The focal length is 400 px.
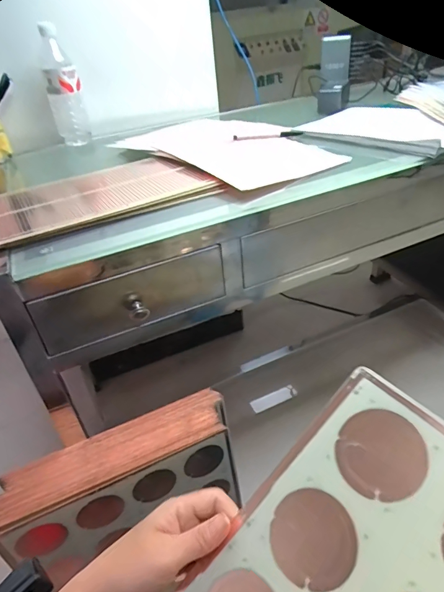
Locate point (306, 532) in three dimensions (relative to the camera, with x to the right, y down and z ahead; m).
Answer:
(0.063, 0.177, 0.298)

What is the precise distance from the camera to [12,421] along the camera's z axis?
1223 mm

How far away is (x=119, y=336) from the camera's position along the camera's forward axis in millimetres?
552

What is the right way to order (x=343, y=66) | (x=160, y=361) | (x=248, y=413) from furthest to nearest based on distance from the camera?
(x=160, y=361) > (x=248, y=413) > (x=343, y=66)

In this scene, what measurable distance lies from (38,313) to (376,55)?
96.4 cm

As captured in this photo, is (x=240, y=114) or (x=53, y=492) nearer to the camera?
(x=53, y=492)

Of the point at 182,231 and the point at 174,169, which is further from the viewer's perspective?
the point at 174,169

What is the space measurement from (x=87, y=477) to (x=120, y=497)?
0.056m

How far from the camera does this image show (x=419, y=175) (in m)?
0.617

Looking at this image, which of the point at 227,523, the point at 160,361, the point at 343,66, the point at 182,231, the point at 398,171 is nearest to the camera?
the point at 227,523

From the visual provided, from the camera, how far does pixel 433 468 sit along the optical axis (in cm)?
28.0

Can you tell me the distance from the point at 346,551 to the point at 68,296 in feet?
1.257

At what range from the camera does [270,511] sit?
31.5cm

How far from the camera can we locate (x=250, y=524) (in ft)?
1.042

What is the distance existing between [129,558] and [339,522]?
0.162 metres

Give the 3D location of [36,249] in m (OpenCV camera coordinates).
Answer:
(-0.222, -0.055, 0.476)

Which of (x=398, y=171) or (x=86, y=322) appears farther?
(x=398, y=171)

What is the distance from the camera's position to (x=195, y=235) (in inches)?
19.90

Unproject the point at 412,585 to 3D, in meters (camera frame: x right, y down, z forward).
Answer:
(0.123, 0.187, 0.257)

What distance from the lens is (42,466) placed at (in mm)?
565

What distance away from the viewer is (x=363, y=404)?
323mm

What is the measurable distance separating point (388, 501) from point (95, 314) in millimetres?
388

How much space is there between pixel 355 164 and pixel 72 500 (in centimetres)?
62.3
